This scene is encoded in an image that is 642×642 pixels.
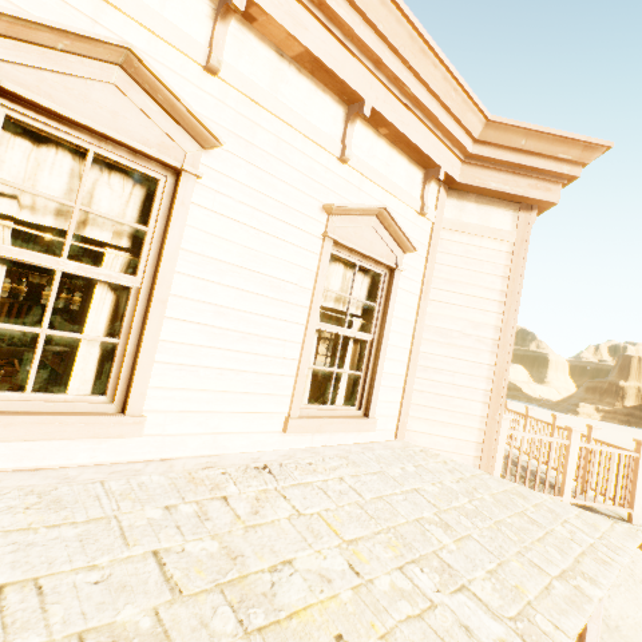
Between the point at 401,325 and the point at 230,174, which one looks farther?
the point at 401,325

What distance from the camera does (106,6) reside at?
2.62 metres

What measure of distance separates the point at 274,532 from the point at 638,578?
14.5 meters

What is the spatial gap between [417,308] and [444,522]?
7.94ft

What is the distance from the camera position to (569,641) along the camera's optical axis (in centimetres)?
270

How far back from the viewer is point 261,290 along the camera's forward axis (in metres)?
3.57

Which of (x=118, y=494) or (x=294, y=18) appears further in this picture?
(x=294, y=18)

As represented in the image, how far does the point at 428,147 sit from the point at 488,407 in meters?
3.17

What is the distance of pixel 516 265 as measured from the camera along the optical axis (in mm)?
5257

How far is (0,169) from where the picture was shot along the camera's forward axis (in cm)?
256

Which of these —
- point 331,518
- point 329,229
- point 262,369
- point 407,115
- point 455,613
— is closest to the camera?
point 455,613

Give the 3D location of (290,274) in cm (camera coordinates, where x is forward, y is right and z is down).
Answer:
(376, -25, -41)

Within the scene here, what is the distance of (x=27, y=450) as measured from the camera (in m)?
2.59

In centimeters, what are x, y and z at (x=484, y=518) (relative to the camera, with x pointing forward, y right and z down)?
(395, 155, 185)

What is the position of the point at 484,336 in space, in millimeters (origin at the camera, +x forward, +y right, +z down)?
(5239, 2076, 191)

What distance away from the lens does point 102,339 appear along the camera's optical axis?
2.90 metres

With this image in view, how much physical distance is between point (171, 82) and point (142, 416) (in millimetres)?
2234

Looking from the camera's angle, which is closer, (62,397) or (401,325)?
(62,397)

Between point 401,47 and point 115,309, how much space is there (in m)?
3.32

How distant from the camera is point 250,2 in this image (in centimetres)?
304

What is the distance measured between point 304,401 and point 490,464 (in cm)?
256

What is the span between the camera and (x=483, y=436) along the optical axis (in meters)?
5.17

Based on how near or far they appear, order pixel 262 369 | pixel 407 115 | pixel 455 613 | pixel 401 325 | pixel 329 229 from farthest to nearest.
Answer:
pixel 401 325
pixel 407 115
pixel 329 229
pixel 262 369
pixel 455 613
